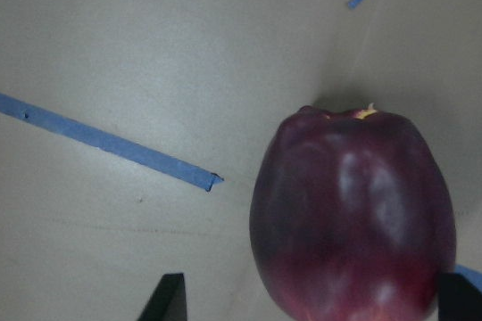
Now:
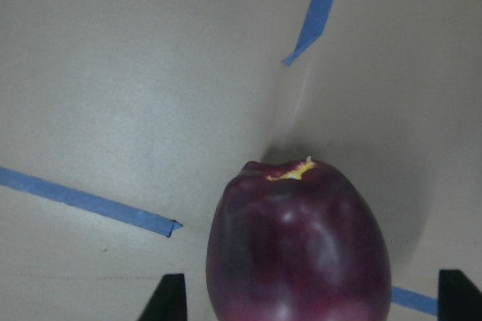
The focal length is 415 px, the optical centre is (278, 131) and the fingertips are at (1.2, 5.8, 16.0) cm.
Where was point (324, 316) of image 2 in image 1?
[381, 274]
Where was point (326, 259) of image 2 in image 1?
[389, 206]
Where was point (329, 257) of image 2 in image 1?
[393, 205]
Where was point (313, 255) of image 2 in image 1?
[375, 202]
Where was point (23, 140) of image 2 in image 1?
[59, 78]
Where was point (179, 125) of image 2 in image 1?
[227, 70]
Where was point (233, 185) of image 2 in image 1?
[287, 122]
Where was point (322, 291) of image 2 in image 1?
[382, 244]
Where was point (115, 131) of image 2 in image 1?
[157, 73]
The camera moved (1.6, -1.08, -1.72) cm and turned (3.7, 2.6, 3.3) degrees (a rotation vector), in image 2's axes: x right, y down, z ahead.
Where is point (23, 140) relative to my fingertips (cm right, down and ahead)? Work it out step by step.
In image 1: (59, 78)
Lens distortion: small
Corrected for the turn = (59, 78) rotated by (-3.7, -2.6, -3.3) degrees = (34, 118)
Parallax in y = 118 − 140 = -22 px
Pixels from centre = 118 − 131 = -13 px
Depth = (focal length × move down − pixels from centre × move ahead) / parallax = (415 × (-1.08) − (-13) × (-1.72)) / (-22) = (-448.2 − 22.36) / (-22) = -470.56 / (-22) = 21.4 cm
Right of the camera = (x − centre x) × depth / focal length = (23 − 278) × 21.4 / 415 = -13.1 cm
Down from the camera = (y − centre y) × depth / focal length = (140 − 131) × 21.4 / 415 = 0.5 cm
Offset = (right, down, depth) − fingertips = (-13.1, 0.5, 21.4) − (1.2, 5.8, 16.0) = (-14.3, -5.3, 5.4) cm
Between the fingers? no
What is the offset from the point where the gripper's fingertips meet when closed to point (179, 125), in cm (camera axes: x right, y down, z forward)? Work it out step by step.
In image 1: (227, 70)
Lens distortion: small
Corrected for the turn = (227, 70) rotated by (-3.7, -2.6, -3.3) degrees = (206, 100)
Parallax in x = 206 − 179 = 27 px
Pixels from centre = 206 − 278 = -72 px
Depth = (focal length × move right − pixels from centre × move ahead) / parallax = (415 × 1.6 − (-72) × (-1.72)) / 27 = (664 − 123.84) / 27 = 540.16 / 27 = 20.0 cm
Right of the camera = (x − centre x) × depth / focal length = (179 − 278) × 20.0 / 415 = -4.8 cm
Down from the camera = (y − centre y) × depth / focal length = (125 − 131) × 20.0 / 415 = -0.3 cm
Offset = (right, down, depth) − fingertips = (-4.8, -0.3, 20.0) − (1.2, 5.8, 16.0) = (-6.0, -6.1, 4.0) cm
Between the fingers? no
